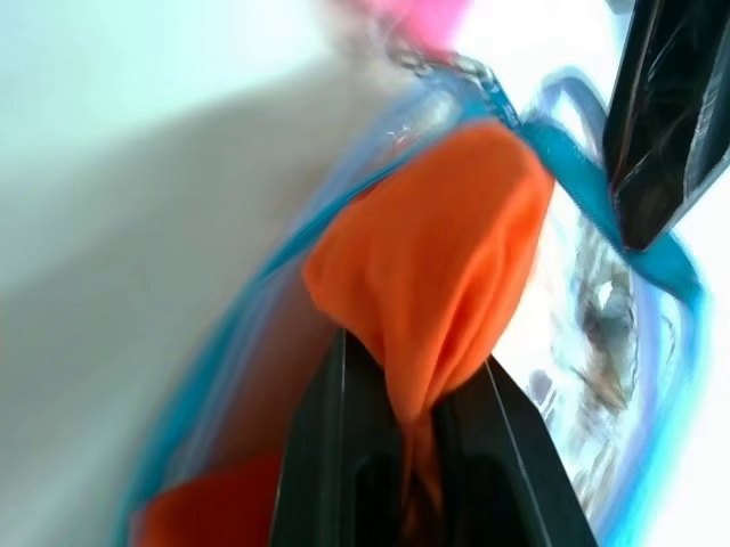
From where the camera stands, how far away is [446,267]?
0.210ft

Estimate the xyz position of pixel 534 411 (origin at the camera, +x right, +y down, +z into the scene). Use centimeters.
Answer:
(2.5, 2.0, 6.4)

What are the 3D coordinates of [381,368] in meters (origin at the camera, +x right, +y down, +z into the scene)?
(0.003, 0.014, 0.066)

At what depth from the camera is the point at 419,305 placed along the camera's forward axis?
64 millimetres

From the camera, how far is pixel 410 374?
0.062m

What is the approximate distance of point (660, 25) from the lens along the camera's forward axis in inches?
3.25

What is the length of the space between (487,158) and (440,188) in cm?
1.1

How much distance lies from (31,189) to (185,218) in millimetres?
37

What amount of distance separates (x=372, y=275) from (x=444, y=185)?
2.0 cm

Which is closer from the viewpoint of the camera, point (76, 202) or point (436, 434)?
point (436, 434)

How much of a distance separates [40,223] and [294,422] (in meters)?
0.084

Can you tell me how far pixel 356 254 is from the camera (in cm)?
7.4

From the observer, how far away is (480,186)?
0.234ft

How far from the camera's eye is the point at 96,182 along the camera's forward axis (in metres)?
0.114

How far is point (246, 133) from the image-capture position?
0.146m

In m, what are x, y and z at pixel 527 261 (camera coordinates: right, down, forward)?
(0.027, -0.002, 0.073)

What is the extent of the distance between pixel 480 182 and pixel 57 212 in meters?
0.098

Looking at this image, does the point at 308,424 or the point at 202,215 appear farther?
the point at 202,215

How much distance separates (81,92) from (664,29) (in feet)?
0.427

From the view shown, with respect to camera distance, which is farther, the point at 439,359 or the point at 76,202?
the point at 76,202

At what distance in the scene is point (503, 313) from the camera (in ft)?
0.227
